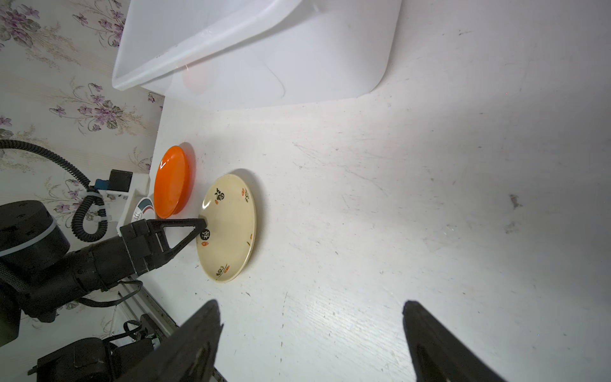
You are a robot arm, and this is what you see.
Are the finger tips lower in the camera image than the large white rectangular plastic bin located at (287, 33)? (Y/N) Y
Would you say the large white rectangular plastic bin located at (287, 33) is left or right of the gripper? left
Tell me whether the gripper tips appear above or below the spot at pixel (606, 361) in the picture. above
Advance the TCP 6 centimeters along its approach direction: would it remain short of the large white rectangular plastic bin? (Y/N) Y
